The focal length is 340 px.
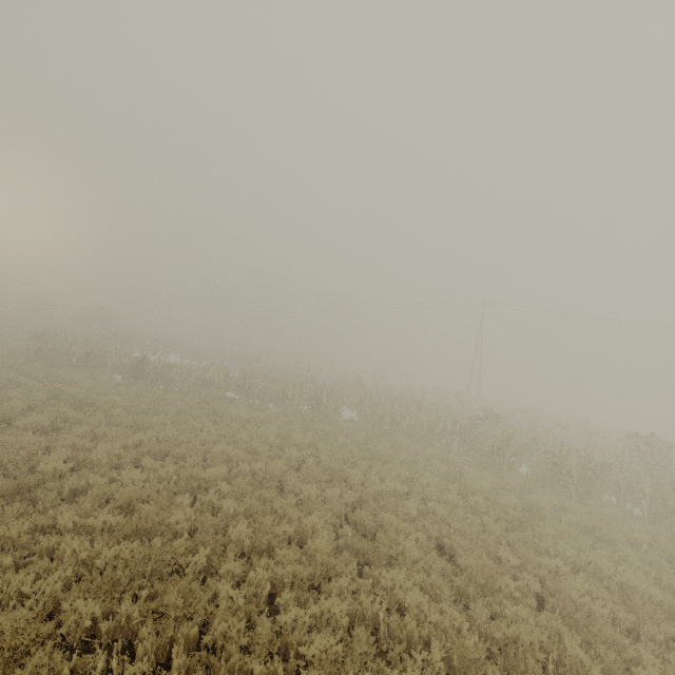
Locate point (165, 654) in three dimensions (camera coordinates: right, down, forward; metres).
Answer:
(-2.19, 4.02, 4.28)

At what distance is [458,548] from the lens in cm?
780

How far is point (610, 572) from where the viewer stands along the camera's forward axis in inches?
307

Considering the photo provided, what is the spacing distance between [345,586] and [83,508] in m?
5.01

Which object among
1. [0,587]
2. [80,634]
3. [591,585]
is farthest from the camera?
[591,585]

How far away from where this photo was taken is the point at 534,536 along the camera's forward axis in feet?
29.9

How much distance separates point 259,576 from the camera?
5.61 m

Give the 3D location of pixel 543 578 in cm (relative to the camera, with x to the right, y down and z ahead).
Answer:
(443, 518, 726)

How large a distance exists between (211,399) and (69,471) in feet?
30.9

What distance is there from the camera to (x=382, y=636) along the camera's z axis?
509 cm

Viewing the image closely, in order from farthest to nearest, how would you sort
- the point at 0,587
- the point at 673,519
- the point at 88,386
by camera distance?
the point at 88,386 → the point at 673,519 → the point at 0,587

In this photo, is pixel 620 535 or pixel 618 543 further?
pixel 620 535

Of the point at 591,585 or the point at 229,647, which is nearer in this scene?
the point at 229,647

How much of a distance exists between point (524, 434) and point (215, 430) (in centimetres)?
1556

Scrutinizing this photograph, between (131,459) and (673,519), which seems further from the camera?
(673,519)

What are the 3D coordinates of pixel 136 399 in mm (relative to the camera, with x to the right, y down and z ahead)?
(-8892, 2731, 14938)

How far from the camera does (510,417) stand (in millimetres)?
33469

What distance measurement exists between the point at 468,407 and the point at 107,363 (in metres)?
30.8

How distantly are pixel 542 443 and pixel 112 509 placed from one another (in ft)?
61.4

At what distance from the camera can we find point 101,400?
518 inches

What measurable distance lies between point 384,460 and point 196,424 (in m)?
7.08
